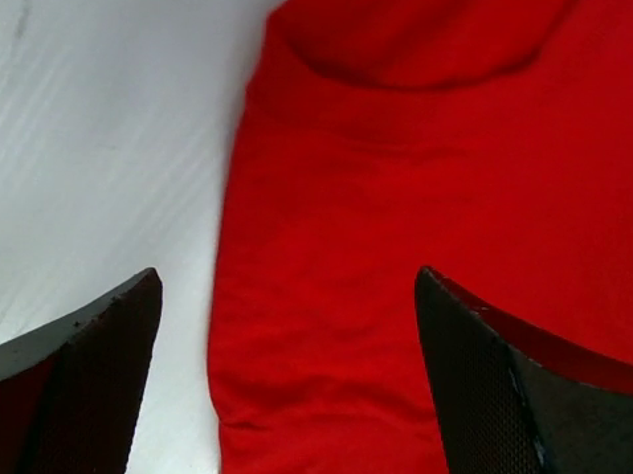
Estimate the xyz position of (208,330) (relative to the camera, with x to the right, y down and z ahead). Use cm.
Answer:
(-4.9, 4.2, 23.3)

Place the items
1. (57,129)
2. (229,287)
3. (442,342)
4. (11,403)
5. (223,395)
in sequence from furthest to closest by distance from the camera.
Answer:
1. (223,395)
2. (229,287)
3. (57,129)
4. (442,342)
5. (11,403)

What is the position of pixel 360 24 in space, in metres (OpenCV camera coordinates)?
(0.016, -0.076, 0.183)

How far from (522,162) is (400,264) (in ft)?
0.224

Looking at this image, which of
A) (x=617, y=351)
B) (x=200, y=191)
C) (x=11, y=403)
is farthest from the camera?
(x=617, y=351)

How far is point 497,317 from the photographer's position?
10.7cm

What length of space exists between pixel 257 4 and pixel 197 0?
20 mm

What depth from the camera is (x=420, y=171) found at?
0.216 m

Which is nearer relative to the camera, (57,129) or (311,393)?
(57,129)

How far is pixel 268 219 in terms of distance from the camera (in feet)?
0.695

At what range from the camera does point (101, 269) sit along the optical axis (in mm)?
207

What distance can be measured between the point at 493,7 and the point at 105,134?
0.491 feet

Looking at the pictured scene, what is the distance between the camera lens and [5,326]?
20.9 cm

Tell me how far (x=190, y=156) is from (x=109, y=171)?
31 millimetres

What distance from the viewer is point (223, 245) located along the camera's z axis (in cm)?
21.4

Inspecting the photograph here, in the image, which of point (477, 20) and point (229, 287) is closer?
point (477, 20)

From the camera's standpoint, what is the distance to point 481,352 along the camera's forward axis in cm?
10.0

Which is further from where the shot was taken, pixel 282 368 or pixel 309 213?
pixel 282 368

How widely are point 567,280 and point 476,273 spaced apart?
0.050 metres

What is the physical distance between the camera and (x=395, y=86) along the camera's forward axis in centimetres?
19.6

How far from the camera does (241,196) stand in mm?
205

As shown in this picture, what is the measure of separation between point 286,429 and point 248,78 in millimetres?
178

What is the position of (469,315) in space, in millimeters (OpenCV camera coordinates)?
(31, 16, 107)
